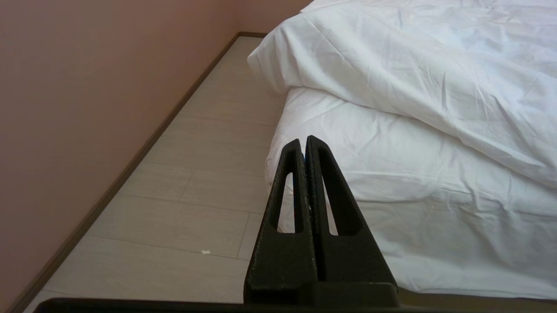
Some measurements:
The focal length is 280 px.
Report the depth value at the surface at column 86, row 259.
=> 910 millimetres from the camera.
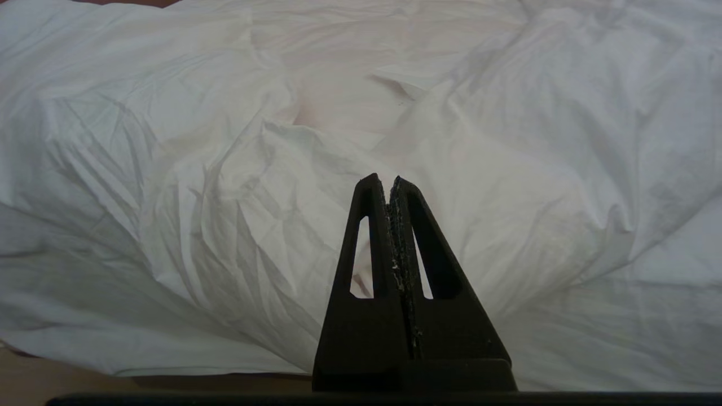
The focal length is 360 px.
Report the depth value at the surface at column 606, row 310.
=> 402 millimetres from the camera.
